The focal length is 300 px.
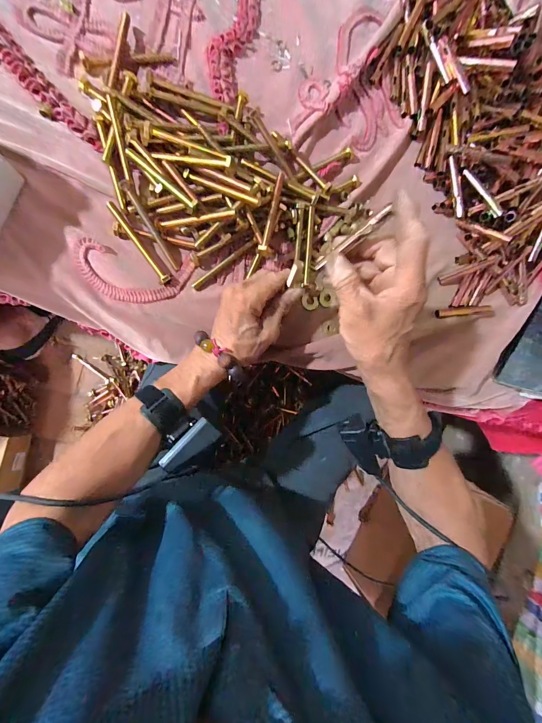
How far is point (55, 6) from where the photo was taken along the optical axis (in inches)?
13.77

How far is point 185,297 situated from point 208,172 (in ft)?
0.476

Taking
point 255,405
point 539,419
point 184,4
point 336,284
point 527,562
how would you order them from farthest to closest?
point 527,562 → point 255,405 → point 539,419 → point 184,4 → point 336,284

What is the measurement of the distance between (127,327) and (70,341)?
0.507 meters

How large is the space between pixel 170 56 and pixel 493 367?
60.9 centimetres

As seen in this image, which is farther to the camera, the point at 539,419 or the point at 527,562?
the point at 527,562

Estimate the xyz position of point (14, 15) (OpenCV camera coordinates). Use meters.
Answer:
(-0.288, -0.388, 0.339)

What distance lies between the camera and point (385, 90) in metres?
0.431

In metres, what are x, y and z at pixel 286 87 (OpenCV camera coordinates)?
(0.020, -0.370, 0.409)

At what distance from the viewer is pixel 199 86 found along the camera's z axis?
38.4cm

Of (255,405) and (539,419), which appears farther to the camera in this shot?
(255,405)

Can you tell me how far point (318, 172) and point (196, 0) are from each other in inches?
9.86

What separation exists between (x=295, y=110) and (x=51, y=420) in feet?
2.826

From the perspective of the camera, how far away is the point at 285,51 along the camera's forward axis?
406 millimetres

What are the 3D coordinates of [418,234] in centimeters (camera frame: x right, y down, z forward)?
(11.8, -10.1, 24.1)

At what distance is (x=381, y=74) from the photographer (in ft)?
1.410

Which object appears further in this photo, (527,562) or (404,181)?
(527,562)

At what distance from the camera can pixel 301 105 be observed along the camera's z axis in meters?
0.409

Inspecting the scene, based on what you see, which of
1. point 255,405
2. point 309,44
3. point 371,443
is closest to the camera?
point 371,443

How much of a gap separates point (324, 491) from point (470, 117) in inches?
23.06

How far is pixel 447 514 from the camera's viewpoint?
12.36 inches

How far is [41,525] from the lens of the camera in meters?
0.251

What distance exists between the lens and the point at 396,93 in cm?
43.1
